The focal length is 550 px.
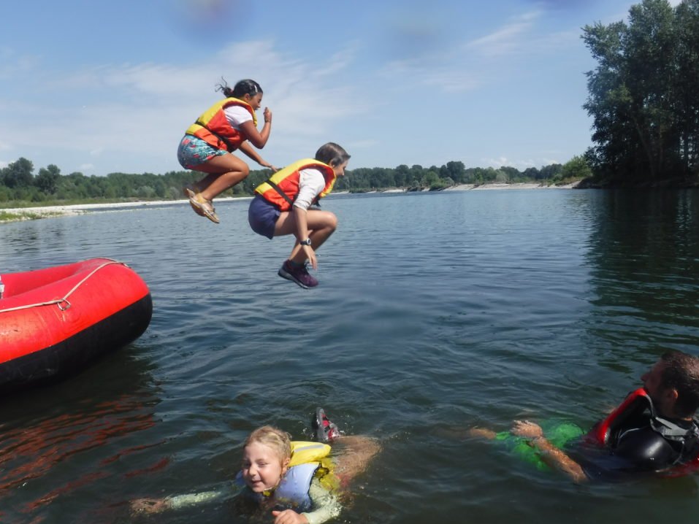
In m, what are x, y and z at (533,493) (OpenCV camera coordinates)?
(1.58, 2.00, 4.73)

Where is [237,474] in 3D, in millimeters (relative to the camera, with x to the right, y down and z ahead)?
(-1048, 1983, 5153)

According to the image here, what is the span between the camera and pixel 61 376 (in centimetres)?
750

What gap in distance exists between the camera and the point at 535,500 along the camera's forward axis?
4.64m

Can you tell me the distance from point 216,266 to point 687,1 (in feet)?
195

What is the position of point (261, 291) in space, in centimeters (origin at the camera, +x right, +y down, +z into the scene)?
(-217, 73, 1357)

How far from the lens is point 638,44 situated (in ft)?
188

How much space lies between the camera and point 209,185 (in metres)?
7.07

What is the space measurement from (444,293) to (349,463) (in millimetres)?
7542

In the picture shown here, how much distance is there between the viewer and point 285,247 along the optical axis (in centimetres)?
2375

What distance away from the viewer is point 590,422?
6.02 m

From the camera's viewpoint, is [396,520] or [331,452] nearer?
[396,520]

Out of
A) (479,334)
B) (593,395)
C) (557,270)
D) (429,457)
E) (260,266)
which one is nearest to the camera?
(429,457)

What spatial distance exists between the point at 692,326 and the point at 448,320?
12.9 ft

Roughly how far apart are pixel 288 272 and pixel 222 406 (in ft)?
6.02

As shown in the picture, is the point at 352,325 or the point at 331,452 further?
the point at 352,325

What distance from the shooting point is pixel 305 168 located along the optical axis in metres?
6.31

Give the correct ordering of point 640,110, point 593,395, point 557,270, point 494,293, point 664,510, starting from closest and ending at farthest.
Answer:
point 664,510 → point 593,395 → point 494,293 → point 557,270 → point 640,110

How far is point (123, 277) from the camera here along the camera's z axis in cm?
885

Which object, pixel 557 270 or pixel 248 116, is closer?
pixel 248 116

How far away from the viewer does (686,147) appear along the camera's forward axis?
60.5 m

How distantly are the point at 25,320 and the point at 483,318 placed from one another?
7.22 metres

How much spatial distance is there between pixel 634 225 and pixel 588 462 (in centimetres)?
2216
